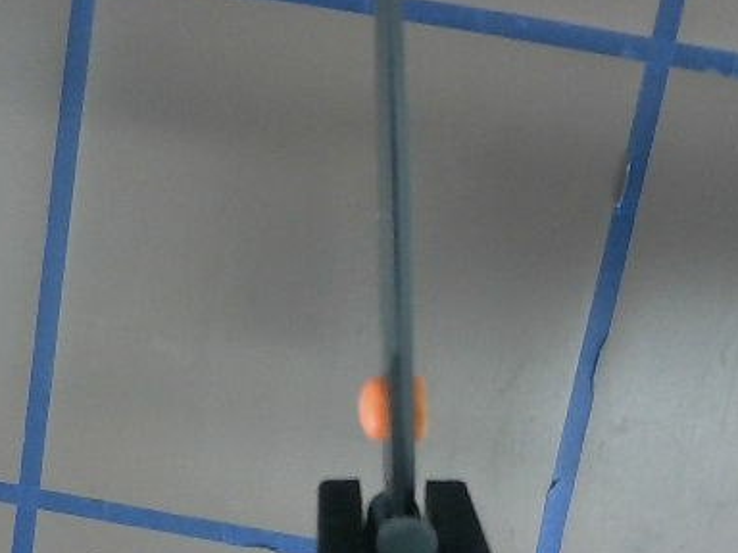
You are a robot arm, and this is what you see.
What distance is there between the spot at <327, 471> and the spot at <721, 212>? In cm, please. Leave out the unit.
19.1
I want to know how far the spot at <589, 471> is from the camera. In cm, please. Leave out the unit.
38.1
Distance of the spot at <327, 471> from the lens? In cm, please. Leave out the unit.
38.0
